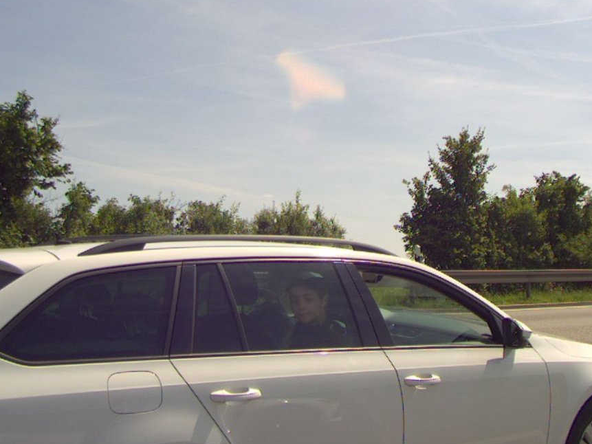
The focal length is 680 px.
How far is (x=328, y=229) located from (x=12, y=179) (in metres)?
8.35

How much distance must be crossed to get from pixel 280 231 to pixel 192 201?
252 centimetres

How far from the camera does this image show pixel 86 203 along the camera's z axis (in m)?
15.9

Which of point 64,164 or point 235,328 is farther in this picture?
point 64,164

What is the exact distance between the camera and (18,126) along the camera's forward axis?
14.0 meters

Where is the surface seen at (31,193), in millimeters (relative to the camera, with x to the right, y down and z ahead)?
(-5877, -602, 14598)

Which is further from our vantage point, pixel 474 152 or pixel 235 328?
pixel 474 152

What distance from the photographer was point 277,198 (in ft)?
60.7

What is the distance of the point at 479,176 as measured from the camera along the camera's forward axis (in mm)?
22649

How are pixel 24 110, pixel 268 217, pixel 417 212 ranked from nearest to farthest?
pixel 24 110 < pixel 268 217 < pixel 417 212

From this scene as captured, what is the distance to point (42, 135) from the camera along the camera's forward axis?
49.1ft

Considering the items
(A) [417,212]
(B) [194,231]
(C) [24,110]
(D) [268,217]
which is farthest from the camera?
(A) [417,212]

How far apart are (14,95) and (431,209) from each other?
41.7 feet

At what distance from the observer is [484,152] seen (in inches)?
859

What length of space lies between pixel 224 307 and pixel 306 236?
544 inches

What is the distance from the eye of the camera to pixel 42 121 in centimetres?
1497

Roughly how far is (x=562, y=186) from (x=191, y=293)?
74.0ft

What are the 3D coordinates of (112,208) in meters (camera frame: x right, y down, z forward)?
(-4.33, -0.30, 15.57)

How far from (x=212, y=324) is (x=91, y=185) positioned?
12607 mm

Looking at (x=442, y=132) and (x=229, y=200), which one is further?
(x=442, y=132)

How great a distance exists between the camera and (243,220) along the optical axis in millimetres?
17257

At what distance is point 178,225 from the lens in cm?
1753

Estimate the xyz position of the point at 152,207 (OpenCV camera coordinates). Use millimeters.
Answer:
(-3407, -316, 15758)
